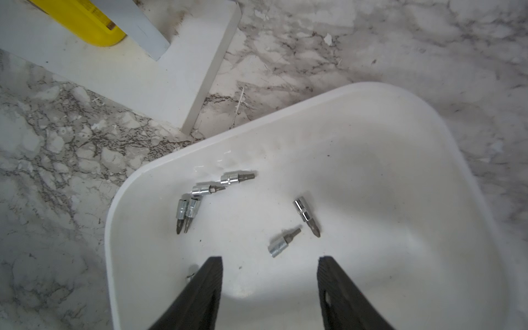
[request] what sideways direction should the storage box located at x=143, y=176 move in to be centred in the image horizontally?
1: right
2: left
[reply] 1
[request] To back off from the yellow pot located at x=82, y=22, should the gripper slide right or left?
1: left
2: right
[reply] 2
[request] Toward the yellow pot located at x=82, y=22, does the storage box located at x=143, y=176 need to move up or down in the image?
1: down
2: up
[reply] 2
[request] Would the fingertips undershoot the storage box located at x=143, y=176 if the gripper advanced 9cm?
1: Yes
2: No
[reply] 2
